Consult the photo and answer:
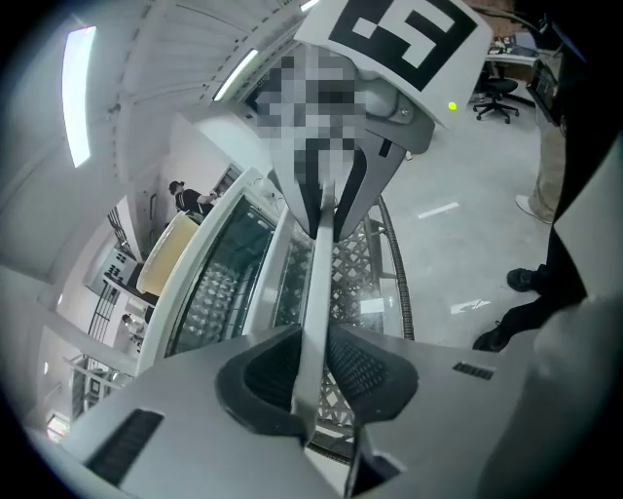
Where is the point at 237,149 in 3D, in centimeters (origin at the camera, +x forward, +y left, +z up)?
(245.4, 152.2, 211.3)

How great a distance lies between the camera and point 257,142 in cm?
299.6

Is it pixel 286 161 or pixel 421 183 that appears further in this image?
pixel 421 183

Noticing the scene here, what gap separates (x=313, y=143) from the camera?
84mm

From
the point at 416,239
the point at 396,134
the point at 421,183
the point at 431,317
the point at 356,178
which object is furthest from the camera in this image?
the point at 421,183

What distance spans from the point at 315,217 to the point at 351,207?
0.105ft

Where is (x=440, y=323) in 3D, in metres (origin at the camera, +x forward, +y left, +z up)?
(0.554, -0.642, -0.350)

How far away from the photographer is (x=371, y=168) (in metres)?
0.087

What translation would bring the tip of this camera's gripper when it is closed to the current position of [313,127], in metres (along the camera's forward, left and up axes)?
(-0.034, 0.007, 0.132)

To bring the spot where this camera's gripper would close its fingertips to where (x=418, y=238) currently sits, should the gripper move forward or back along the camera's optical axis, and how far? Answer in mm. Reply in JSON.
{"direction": "forward", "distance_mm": 759}

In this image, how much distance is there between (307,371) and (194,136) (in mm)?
3662

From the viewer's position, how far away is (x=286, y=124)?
0.075 metres

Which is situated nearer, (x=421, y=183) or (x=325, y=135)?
(x=325, y=135)

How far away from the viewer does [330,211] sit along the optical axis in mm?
135

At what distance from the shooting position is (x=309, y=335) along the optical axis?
9.3 cm

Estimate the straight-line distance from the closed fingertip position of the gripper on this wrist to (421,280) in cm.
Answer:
89.0

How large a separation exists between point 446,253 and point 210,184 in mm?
3962

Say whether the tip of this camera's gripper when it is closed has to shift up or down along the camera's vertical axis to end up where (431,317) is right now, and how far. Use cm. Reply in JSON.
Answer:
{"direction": "down", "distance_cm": 27.7}

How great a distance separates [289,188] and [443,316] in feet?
2.944

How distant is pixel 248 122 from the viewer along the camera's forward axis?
2.913 metres

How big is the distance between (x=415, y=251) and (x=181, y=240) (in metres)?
1.097

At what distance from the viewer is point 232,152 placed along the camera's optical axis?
7.689ft

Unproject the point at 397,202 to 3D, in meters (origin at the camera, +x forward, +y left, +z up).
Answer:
(1.143, -0.749, 0.444)

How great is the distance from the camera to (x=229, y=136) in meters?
2.350

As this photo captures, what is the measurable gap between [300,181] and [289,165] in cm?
1.4

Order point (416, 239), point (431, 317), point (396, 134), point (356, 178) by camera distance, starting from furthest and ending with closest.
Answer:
point (416, 239), point (431, 317), point (356, 178), point (396, 134)
